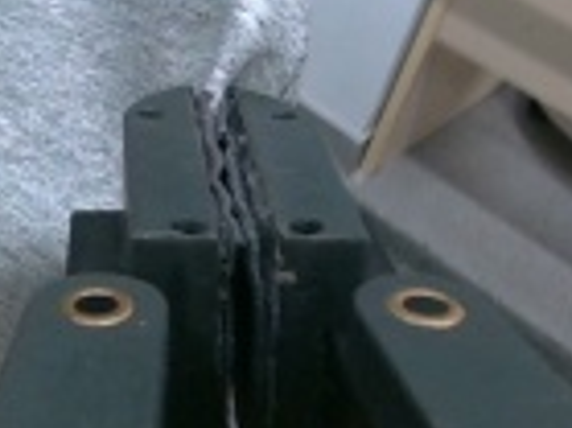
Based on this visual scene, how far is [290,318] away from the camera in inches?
3.27

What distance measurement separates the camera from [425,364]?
2.66 inches

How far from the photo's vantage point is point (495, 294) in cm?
161.5

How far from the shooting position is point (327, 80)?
1715mm

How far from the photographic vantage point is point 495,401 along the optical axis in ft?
0.211

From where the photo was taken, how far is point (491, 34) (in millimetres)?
1521

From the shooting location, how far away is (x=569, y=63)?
1461 millimetres

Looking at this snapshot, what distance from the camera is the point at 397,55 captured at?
1.607 meters

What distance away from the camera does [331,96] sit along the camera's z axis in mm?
1726
